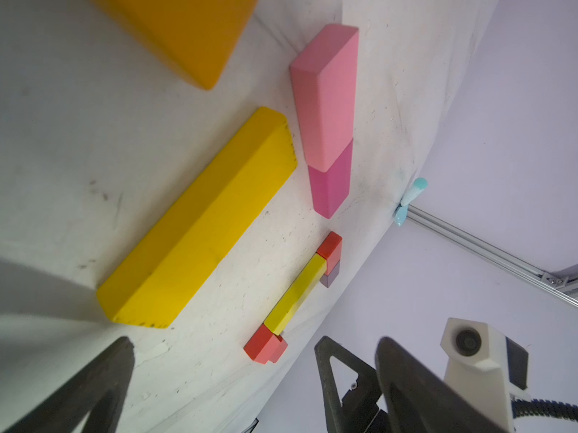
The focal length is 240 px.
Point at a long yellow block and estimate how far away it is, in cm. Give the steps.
Location: (201, 221)
Edge pixels: (119, 323), (289, 131)
Span in pixels = √((289 − 119)² + (323 − 131)²) = 256 px
True span ≈ 8.8 cm
Distance = focal length × true span / span in pixels = 240 × 8.8 / 256 = 8.2 cm
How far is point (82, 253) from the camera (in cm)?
7.5
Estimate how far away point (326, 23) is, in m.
0.10
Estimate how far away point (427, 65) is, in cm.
23.8
